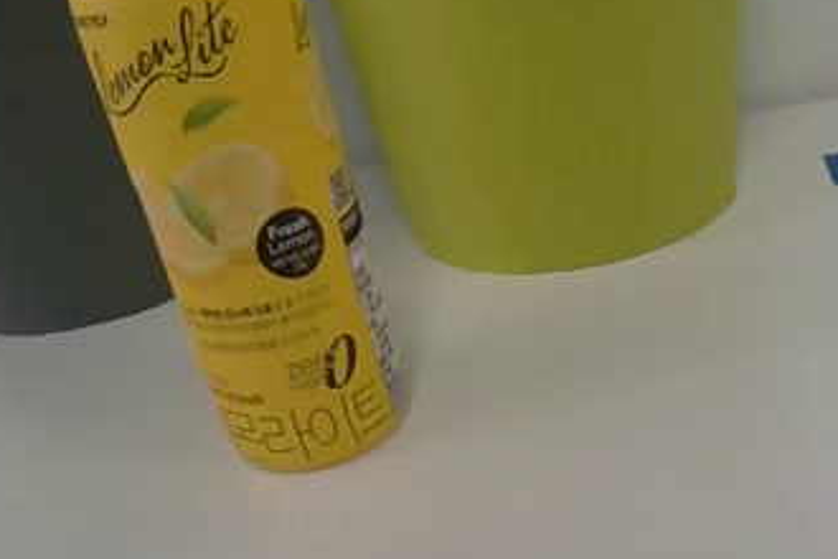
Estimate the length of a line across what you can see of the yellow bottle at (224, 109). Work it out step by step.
Real span ≈ 6.1 cm
Edges: (118, 145), (323, 76)
Span in pixels = √((323 − 118)² + (145 − 76)²) = 216 px
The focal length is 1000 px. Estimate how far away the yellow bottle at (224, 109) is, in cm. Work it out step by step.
Distance from the camera = focal length × real span ÷ span in pixels = 1000 × 6.1 ÷ 216 = 28.2 cm
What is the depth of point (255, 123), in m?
0.273
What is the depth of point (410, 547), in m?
0.286
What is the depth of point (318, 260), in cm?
29.7
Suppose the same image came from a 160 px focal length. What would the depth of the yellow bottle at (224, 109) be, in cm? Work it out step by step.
Distance from the camera = focal length × real span ÷ span in pixels = 160 × 6.1 ÷ 216 = 4.5 cm
